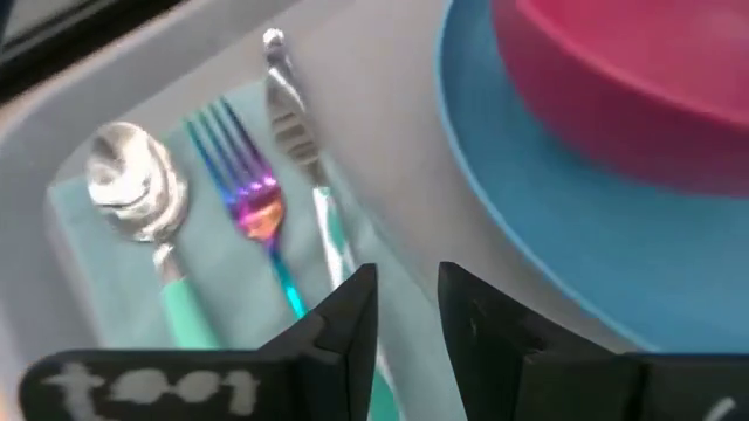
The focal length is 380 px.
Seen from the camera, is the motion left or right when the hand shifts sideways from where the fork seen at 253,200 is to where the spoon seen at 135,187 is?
Left
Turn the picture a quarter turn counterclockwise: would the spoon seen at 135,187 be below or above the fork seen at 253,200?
Below
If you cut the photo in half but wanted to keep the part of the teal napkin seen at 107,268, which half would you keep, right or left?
Left
